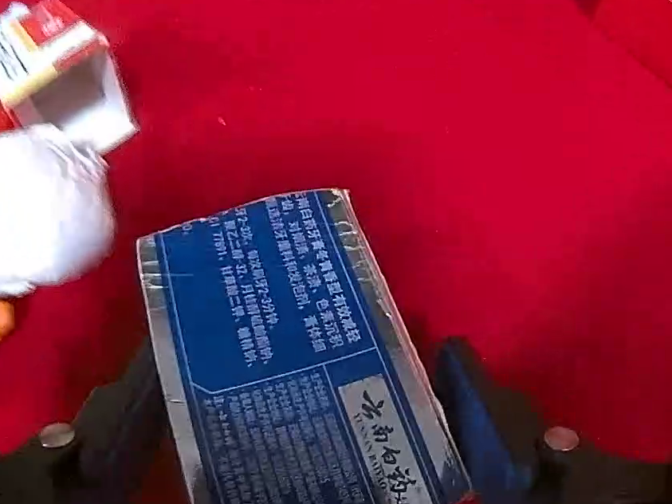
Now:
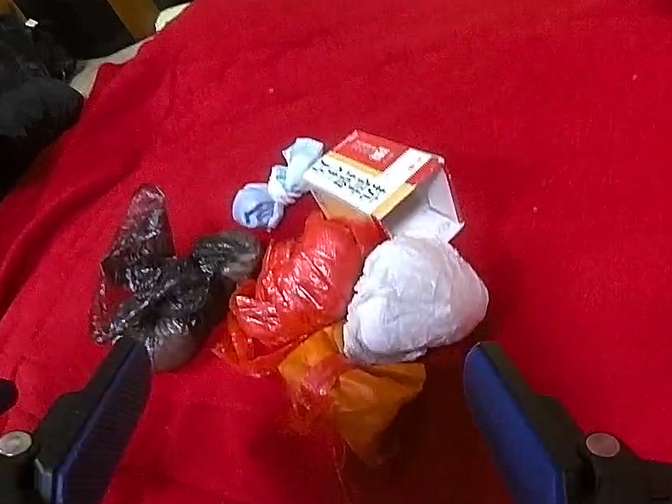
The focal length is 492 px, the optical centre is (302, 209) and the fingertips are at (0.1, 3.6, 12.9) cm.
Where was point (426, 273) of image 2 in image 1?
[25, 185]
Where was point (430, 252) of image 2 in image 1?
[43, 158]
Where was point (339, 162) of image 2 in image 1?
[13, 31]
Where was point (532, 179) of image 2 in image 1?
[241, 86]
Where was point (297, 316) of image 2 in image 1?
out of view
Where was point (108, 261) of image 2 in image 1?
out of view
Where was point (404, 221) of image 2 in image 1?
[76, 114]
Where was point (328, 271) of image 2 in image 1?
out of view
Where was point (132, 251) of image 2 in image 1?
out of view
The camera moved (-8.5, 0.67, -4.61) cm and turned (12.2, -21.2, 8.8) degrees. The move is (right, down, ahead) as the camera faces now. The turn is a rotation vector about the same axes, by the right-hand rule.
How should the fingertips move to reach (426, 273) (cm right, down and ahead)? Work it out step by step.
Match in image 1: (25, 185)
Lens distortion: too large to triangulate
Estimated depth ≈ 20.2 cm
Right of the camera = (x - centre x) * depth / focal length = (426 - 302) * 20.2 / 492 = 5.1 cm
Down from the camera = (y - centre y) * depth / focal length = (273 - 209) * 20.2 / 492 = 2.6 cm
Offset = (right, down, depth) - fingertips = (5.1, 2.6, 20.2) - (0.1, 3.6, 12.9) = (5.0, -1.0, 7.3) cm
Is that point where the fingertips would close? no
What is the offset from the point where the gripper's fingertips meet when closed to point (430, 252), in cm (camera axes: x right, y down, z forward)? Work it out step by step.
Match in image 1: (43, 158)
Lens distortion: too large to triangulate
Estimated depth ≈ 21.1 cm
Right of the camera = (x - centre x) * depth / focal length = (430 - 302) * 21.1 / 492 = 5.5 cm
Down from the camera = (y - centre y) * depth / focal length = (252 - 209) * 21.1 / 492 = 1.8 cm
Offset = (right, down, depth) - fingertips = (5.5, 1.8, 21.1) - (0.1, 3.6, 12.9) = (5.4, -1.8, 8.2) cm
Is that point where the fingertips would close? no
